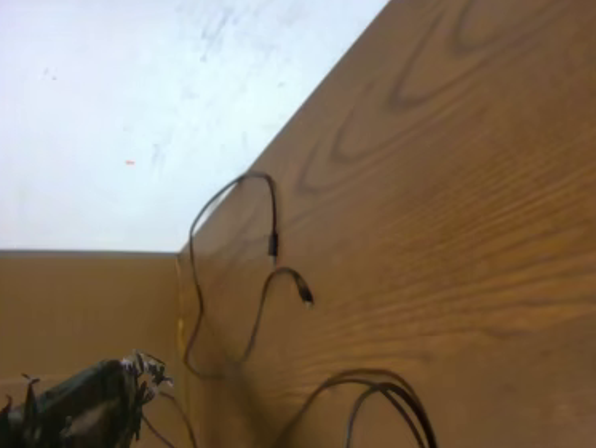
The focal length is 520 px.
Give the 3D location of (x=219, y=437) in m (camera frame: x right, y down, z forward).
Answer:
(-0.120, 0.339, 0.856)

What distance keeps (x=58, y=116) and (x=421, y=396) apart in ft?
1.692

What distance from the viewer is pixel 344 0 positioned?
0.510m

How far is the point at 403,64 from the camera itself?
1.607 feet

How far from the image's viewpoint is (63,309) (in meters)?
0.981

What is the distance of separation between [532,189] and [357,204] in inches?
8.80

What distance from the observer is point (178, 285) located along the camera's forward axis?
3.584 ft

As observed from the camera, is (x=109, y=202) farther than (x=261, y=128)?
Yes

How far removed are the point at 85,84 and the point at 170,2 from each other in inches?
6.21

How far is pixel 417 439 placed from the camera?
1.461 feet

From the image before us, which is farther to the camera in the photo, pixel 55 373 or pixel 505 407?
pixel 55 373

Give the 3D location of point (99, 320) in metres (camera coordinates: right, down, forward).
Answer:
(-0.351, 0.174, 1.001)

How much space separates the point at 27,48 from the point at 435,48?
0.394 metres

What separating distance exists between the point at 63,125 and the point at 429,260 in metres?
0.476

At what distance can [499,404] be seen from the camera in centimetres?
37.0

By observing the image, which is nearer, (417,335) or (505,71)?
(505,71)

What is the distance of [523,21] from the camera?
364 mm

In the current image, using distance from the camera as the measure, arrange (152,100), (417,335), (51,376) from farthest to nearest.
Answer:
(51,376)
(152,100)
(417,335)

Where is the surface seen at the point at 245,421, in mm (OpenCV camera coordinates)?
(-72, 284, 772)

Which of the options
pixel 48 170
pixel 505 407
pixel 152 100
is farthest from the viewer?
pixel 48 170

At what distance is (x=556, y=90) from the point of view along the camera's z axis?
13.26 inches

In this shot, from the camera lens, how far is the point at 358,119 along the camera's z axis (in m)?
0.553

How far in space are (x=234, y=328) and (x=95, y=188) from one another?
29.6 cm
